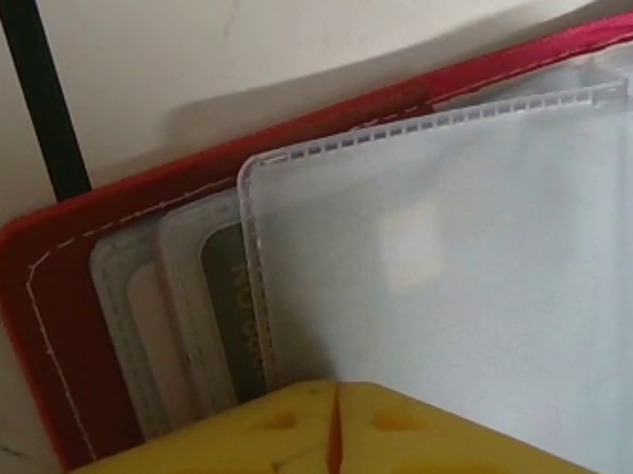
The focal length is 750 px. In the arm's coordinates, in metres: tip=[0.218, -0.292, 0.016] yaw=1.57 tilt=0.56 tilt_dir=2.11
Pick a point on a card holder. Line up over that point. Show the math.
Card holder: pixel (537, 253)
Where the gripper would land: (299, 381)
Gap right in the picture: about 0.032 m
Gap up in the picture: about 0.017 m
Picture right, in the arm's axes = (cos(yaw), sin(yaw)) = (cos(1.57), sin(1.57)) = (0.001, 1.000)
Picture up, in the arm's axes = (-sin(yaw), cos(yaw)) = (-1.000, 0.001)
Move = gap right * picture right + gap up * picture up = 0.032 * (0.001, 1.000) + 0.017 * (-1.000, 0.001) = (-0.017, 0.032) m
Target = tip + move = (0.218, -0.292) + (-0.017, 0.032) = (0.201, -0.260) m
Distance to move = sqrt((-0.017)^2 + 0.032^2) = 0.036 m
Lined up already (within 0.02 m)? 0.036 >= 0.02, so no
